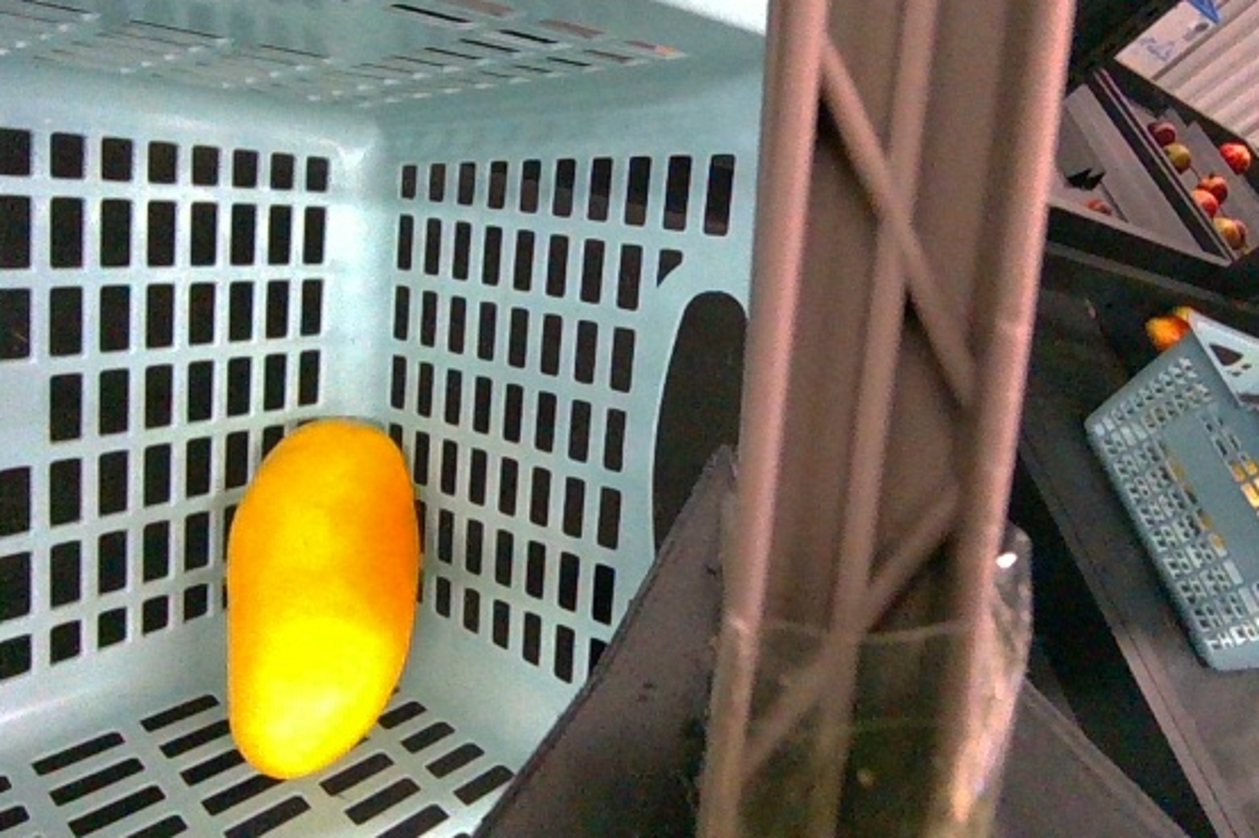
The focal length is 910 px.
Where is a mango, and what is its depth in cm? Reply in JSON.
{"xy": [323, 593], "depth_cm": 28.9}
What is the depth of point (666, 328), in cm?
26.8
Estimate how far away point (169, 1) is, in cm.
18.3
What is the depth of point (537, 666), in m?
0.311
